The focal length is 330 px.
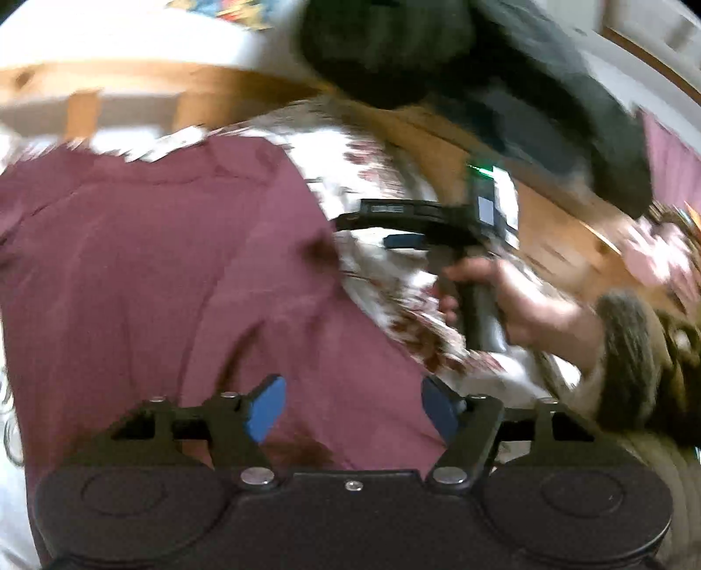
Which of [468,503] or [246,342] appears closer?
[468,503]

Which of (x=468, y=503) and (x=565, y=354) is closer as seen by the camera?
(x=468, y=503)

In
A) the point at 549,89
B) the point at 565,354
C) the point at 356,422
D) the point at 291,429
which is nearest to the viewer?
the point at 291,429

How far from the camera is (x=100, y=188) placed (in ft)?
0.871

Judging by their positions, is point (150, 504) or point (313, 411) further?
point (313, 411)

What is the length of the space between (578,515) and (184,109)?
1.958 ft

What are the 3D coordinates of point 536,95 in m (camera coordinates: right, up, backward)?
(0.276, 0.315, -0.369)

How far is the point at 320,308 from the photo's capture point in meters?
0.321

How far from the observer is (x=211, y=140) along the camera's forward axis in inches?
16.51

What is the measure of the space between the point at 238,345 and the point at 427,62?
43.6cm

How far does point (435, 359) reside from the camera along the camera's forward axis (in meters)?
0.346

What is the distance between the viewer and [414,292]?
1.370ft

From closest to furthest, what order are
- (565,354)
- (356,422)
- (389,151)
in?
(356,422) → (565,354) → (389,151)

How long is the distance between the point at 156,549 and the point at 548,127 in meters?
0.590

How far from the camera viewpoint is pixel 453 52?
358 mm

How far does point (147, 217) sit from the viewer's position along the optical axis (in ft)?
0.910

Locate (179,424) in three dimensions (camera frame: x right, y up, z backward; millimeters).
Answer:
(-50, -34, -80)

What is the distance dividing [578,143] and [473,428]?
51.0 cm

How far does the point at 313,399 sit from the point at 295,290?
0.123 m

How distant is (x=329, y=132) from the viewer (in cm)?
49.0

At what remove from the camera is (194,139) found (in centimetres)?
42.1

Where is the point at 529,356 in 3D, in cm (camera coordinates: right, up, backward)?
(23.2, -6.9, -38.8)

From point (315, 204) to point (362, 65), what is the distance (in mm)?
207
